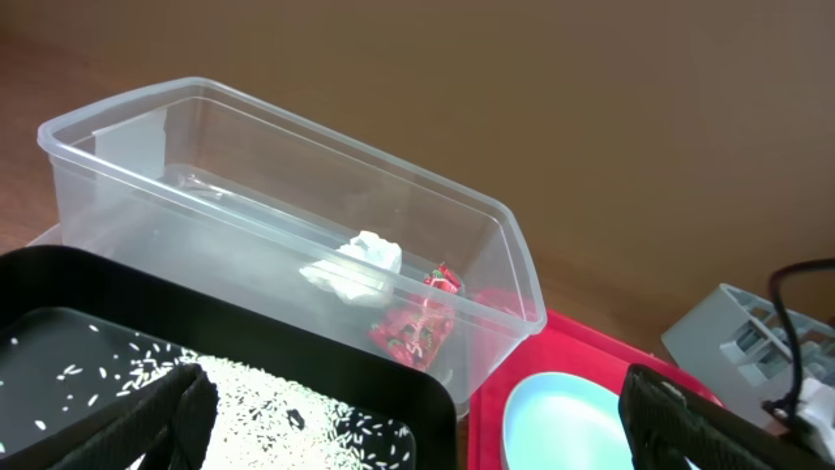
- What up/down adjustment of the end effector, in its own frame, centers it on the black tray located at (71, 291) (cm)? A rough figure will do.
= down 7
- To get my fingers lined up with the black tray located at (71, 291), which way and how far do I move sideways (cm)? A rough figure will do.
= left 21
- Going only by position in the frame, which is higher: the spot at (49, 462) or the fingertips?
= the fingertips
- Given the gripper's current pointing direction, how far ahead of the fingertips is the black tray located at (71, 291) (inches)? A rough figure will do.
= 6
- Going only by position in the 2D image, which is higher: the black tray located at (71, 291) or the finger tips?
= the black tray located at (71, 291)
